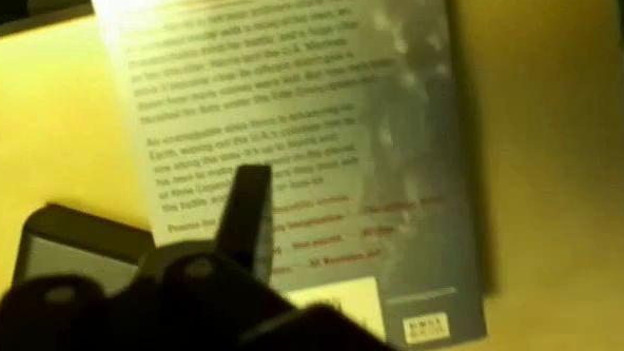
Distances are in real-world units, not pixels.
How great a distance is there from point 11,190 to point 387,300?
0.14 m

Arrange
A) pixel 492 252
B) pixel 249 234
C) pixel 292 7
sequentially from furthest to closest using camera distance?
pixel 492 252 > pixel 292 7 > pixel 249 234

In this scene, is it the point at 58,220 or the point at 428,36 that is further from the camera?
the point at 58,220

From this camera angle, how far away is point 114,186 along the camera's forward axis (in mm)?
284

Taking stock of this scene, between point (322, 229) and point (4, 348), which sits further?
point (322, 229)

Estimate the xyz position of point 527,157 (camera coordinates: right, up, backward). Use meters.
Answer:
(0.078, 0.007, -0.280)

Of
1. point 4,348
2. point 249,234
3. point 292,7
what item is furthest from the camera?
point 292,7

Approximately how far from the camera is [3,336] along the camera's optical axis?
10.2 centimetres

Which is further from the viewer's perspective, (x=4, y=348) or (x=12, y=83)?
(x=12, y=83)

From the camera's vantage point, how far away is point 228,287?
0.11 m

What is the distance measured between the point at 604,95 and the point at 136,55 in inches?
6.37

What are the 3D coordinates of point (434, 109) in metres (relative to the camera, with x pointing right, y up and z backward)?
(0.039, 0.021, -0.244)

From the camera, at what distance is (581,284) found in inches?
11.83

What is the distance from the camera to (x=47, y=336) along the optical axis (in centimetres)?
10.2

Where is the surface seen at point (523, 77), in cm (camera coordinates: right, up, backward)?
(7.4, 3.5, -26.8)

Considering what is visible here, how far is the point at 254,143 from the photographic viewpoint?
24.6 centimetres

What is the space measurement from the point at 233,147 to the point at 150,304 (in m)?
0.13

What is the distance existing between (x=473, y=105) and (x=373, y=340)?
7.48 inches

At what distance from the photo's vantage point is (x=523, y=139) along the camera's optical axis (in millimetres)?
277

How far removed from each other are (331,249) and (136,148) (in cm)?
7.2

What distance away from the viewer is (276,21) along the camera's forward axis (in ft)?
0.76

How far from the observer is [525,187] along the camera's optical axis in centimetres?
28.4

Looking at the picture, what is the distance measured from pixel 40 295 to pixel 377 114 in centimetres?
15.2
